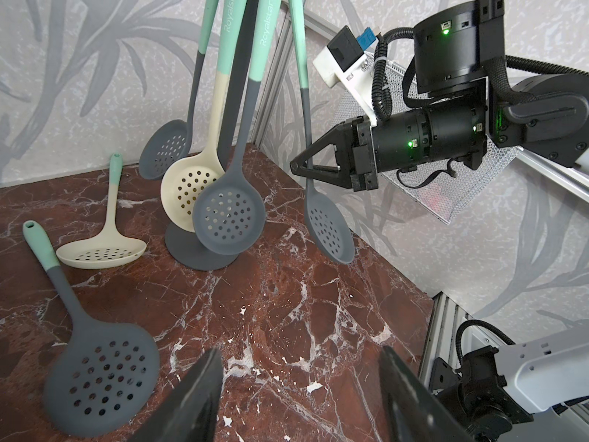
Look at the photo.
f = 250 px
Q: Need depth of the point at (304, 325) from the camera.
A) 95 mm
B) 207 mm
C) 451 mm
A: C
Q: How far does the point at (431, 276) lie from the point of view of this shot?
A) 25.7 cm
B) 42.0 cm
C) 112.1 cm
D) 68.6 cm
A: D
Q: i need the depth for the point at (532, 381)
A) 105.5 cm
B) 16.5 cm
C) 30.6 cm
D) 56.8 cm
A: C
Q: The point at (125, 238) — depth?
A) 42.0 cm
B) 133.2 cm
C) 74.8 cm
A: A
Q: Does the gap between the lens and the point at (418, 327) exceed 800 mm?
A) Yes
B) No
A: B
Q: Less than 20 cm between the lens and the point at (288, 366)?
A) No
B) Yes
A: A
